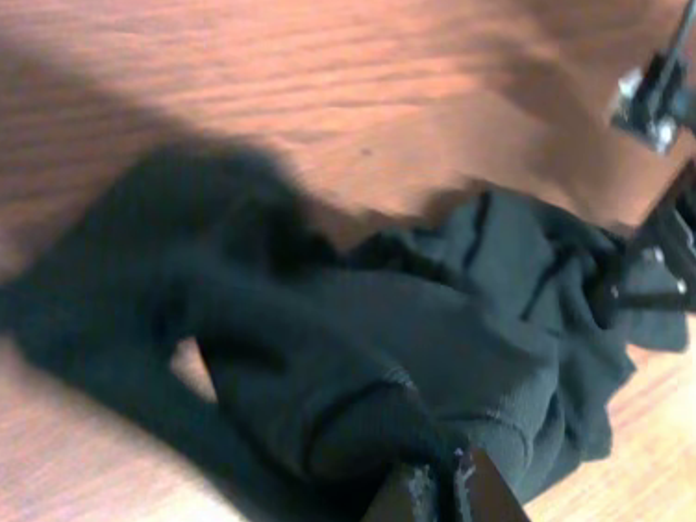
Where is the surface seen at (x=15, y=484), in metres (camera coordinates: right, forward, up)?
(-0.159, 0.320, -0.109)

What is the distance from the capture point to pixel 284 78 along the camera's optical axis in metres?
0.40

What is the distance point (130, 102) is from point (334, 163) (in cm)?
12.3

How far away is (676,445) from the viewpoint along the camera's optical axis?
42.4 cm

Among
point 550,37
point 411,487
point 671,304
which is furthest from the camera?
point 550,37

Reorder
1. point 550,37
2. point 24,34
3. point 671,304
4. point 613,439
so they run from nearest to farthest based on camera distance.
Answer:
point 671,304, point 24,34, point 613,439, point 550,37

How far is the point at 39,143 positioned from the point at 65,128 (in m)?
0.01

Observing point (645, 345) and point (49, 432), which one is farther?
point (645, 345)

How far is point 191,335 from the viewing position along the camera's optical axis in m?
0.31

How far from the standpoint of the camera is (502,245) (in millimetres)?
389

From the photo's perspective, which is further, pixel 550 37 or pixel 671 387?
pixel 550 37

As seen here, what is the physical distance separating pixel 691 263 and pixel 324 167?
0.23 metres

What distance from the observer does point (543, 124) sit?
1.476 ft

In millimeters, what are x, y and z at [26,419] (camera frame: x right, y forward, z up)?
(-158, 327, -79)

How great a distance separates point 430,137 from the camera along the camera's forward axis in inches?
16.59

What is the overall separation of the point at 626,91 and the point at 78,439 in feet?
1.12

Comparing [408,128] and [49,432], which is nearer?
[49,432]

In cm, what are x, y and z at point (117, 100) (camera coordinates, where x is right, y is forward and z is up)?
(-13.0, 37.2, 9.2)

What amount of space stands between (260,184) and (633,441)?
1.049 feet

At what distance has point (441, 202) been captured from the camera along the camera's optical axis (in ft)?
1.35

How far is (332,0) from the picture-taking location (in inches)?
16.67

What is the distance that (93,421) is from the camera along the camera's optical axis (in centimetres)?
33.4

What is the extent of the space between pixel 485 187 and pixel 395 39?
0.12 meters
